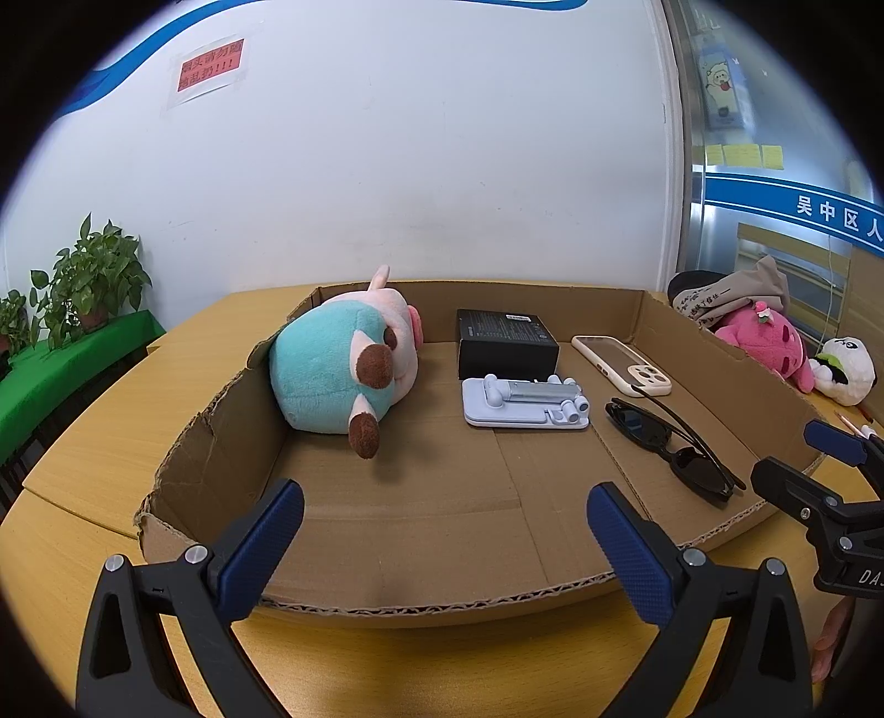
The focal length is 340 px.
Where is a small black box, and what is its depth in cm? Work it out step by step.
Position in the image: (501, 345)
Endpoints: (458, 344), (557, 345)
Size in the image = sqrt((557 - 458)**2 + (345 - 344)**2) = 99 px
Real size ~ 9.8 cm
Depth = focal length * real size / size in the image = 340 * 9.8 / 99 = 33.7 cm
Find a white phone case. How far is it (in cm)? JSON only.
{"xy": [642, 372], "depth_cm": 33.5}
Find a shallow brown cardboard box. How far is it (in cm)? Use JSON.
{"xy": [462, 524], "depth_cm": 18.6}
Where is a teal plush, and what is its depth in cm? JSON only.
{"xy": [317, 390], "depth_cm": 20.9}
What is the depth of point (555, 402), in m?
0.279
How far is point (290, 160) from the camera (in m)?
0.662
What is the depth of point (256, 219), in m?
0.723
